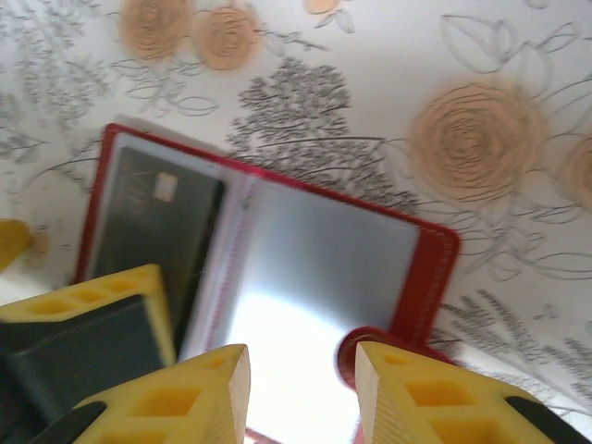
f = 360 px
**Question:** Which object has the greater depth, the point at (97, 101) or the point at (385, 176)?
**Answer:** Probably the point at (97, 101).

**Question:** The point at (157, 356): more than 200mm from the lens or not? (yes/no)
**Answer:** No.

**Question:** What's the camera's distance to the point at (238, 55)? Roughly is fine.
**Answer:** 149mm, roughly.

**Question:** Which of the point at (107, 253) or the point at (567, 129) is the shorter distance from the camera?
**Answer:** Looks like the point at (567, 129).

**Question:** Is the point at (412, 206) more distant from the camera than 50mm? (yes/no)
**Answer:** Yes.

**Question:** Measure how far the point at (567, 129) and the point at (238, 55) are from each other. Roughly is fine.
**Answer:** approx 122mm

